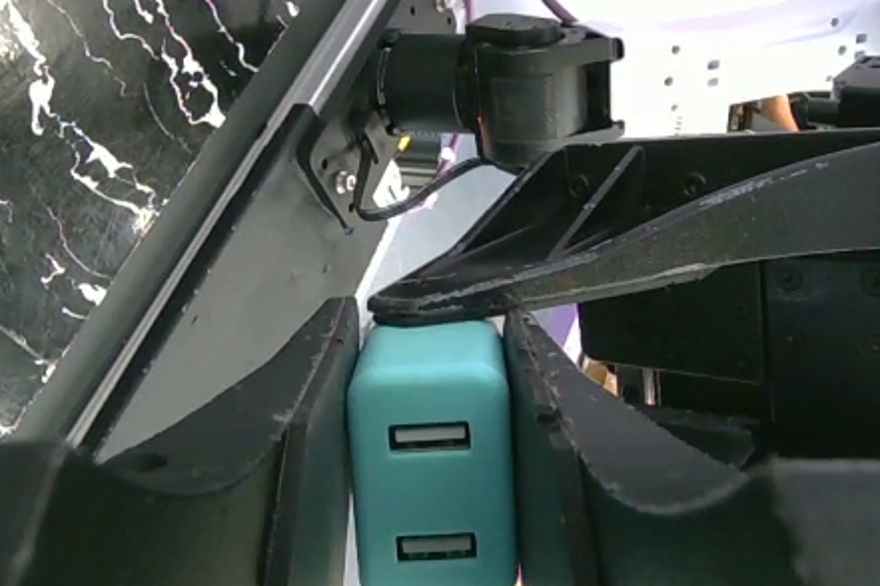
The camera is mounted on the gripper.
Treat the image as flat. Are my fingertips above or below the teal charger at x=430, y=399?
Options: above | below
above
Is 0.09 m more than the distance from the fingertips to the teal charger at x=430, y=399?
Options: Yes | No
Yes
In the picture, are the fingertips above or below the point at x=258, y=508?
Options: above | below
above
